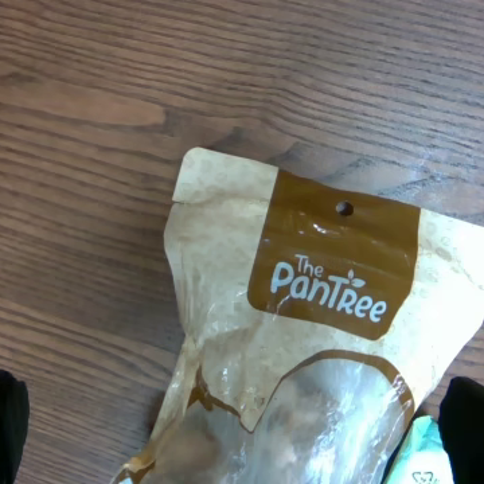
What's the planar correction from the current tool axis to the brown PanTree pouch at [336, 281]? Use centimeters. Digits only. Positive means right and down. (+4.5, +2.2)
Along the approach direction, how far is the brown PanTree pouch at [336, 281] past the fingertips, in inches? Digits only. 3.4
